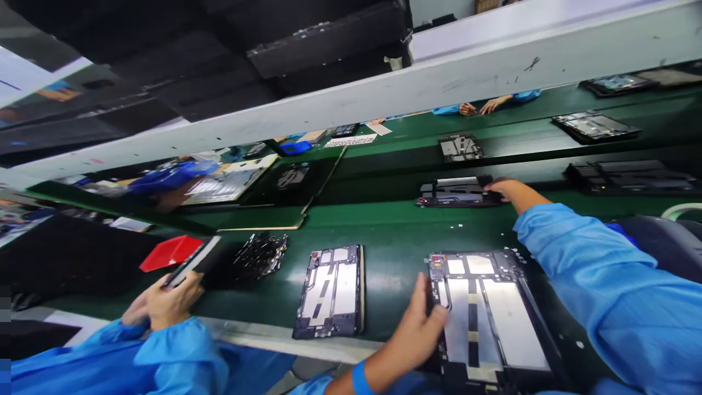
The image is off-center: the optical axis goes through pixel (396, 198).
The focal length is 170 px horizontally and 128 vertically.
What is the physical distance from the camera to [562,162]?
56.5 centimetres

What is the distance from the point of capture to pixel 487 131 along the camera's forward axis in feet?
2.764

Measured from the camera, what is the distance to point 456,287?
32.5cm

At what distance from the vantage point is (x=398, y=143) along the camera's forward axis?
0.919 m

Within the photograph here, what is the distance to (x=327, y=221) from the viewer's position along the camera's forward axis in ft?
2.048

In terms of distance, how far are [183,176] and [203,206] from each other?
56.2 centimetres

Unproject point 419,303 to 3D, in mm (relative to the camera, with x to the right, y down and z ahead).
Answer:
(40, 239, 298)

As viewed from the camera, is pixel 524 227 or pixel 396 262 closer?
pixel 524 227

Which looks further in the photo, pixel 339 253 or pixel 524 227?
pixel 339 253

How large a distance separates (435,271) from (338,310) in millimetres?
265

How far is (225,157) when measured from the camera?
1.402 m

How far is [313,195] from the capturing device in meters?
0.740

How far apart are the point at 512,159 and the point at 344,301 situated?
0.792 meters

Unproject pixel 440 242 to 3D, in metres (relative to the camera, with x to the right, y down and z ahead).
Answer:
(0.123, 0.165, 0.483)

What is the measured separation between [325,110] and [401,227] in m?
0.436

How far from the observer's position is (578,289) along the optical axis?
20.6cm

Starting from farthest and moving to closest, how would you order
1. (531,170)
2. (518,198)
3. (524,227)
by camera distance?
(531,170)
(518,198)
(524,227)

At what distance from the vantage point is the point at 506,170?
59.7 cm

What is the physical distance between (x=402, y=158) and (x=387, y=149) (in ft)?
0.563

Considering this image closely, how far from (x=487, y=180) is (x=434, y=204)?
0.213 meters

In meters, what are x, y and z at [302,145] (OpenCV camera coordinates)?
(-0.580, -0.426, 1.076)

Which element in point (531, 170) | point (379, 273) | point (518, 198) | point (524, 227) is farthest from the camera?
point (531, 170)
